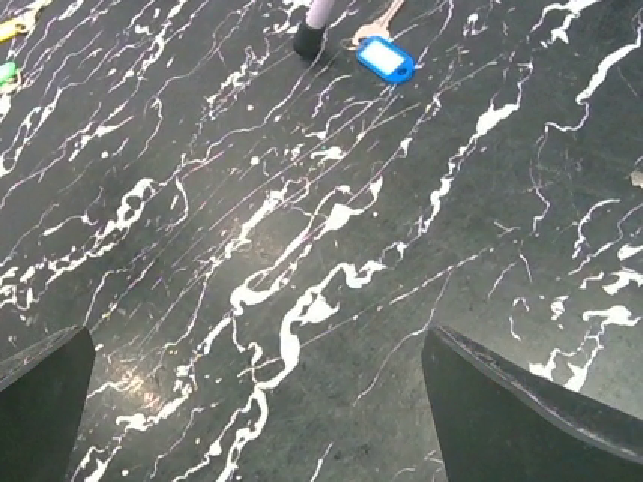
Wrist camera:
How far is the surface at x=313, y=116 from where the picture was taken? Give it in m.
0.412 m

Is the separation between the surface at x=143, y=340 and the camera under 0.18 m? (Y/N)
N

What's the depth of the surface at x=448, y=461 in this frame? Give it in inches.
5.2 in

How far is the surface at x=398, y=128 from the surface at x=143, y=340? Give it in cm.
21.3 cm

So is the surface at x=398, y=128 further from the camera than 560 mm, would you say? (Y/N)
N

